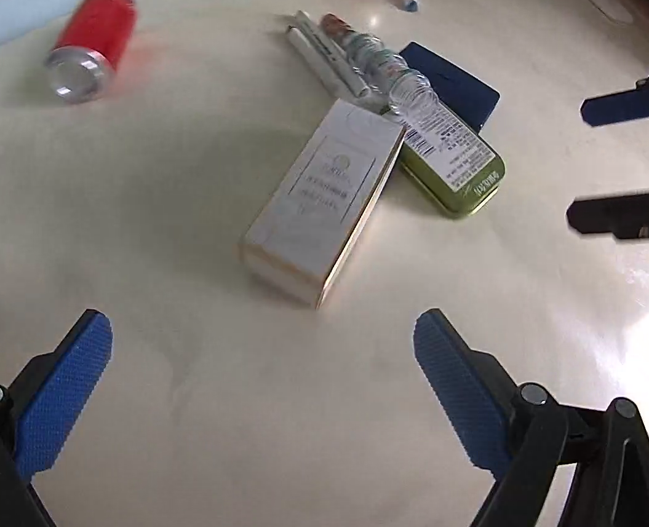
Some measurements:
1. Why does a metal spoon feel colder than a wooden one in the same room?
Metal conducts heat away from your hand faster than wood does.
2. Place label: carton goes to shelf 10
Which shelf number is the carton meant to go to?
The carton is meant to go to shelf 10.
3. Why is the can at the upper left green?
It's actually red and silver.
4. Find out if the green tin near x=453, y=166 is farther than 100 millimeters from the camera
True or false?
true
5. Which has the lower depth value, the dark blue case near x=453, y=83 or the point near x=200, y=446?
point near x=200, y=446
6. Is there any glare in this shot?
Yes, at the right edge.
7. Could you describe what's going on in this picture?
A robot's or hand-held gripper's fingers reach in over a pale, glossy surface with a small group of items on it. Several things are clustered together near the top, including a boxy carton and a tin, while a can lies off on its own to the left. More dark gripper-like parts poke in from the right edge.
